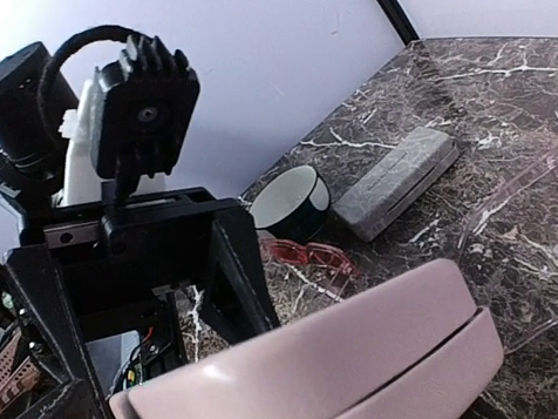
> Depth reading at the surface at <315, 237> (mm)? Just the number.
522
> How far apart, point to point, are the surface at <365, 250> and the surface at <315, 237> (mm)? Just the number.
91
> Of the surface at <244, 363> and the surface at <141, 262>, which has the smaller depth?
surface at <244, 363>
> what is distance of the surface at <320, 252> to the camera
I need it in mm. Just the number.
470
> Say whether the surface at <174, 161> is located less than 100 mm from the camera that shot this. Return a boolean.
False
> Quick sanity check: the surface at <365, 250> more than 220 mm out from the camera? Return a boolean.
True
